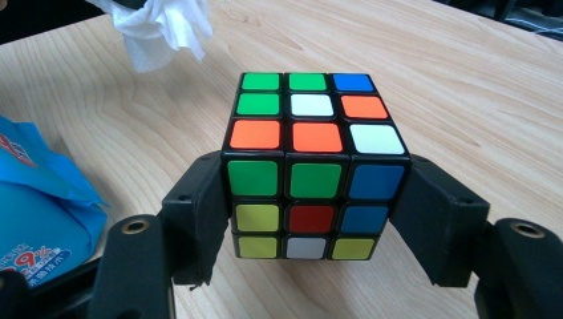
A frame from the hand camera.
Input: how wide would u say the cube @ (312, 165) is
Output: 0.050 meters
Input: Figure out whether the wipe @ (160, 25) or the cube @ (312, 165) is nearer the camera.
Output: the cube
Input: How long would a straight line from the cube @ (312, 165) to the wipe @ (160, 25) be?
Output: 0.134 meters
